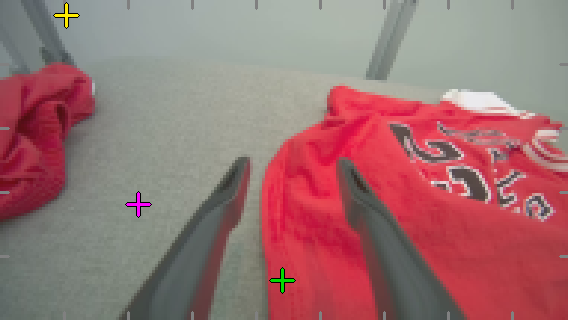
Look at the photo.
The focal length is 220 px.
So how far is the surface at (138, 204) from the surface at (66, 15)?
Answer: 810 mm
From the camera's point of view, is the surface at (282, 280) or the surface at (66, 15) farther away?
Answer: The surface at (66, 15)
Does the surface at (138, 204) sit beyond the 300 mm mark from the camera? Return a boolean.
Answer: False
